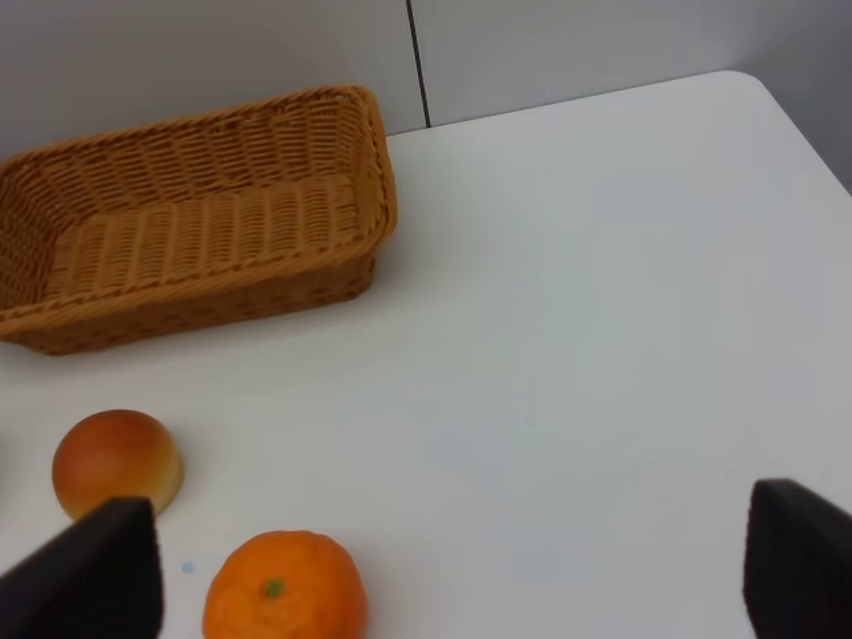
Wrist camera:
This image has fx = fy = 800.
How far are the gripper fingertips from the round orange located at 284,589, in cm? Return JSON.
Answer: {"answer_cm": 24.7}
